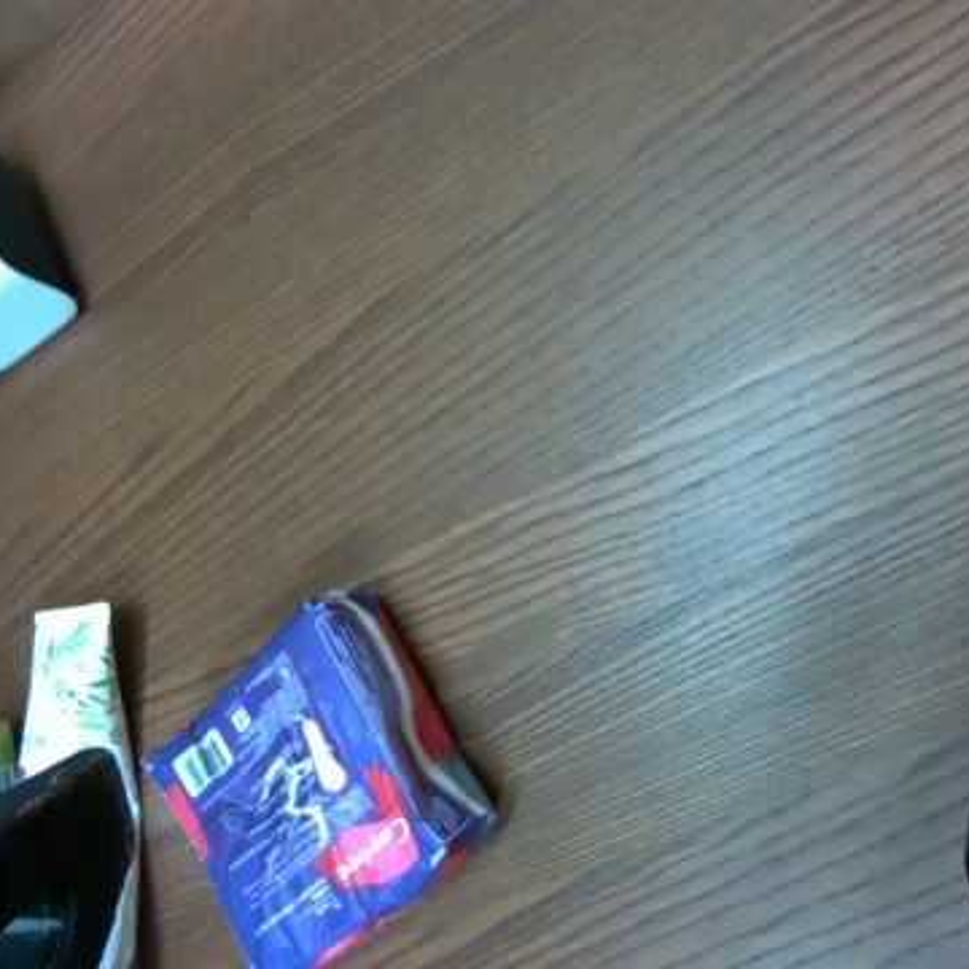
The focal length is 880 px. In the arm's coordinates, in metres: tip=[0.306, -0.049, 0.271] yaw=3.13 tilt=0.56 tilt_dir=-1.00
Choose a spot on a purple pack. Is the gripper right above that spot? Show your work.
Purple pack: pixel (316, 781)
Going straight down, the gripper lands at: (769, 585)
Offset right in the image ~ -0.177 m
Offset up in the image ~ -0.082 m
Image right, in the arm's axes = (cos(yaw), sin(yaw)) = (cos(3.13), sin(3.13)) = (-1.000, 0.012)
Image up, in the arm's axes = (-sin(yaw), cos(yaw)) = (-0.012, -1.000)
Move = offset right * image right + offset up * image up = -0.177 * (-1.000, 0.012) + (-0.082) * (-0.012, -1.000) = (0.178, 0.080) m
Goal = tip + move = (0.306, -0.049) + (0.178, 0.080) = (0.484, 0.031) m
Length of the move = sqrt(0.178**2 + 0.080**2) = 0.195 m
Lined up (within 0.02 m)? 0.195 >= 0.02, so no
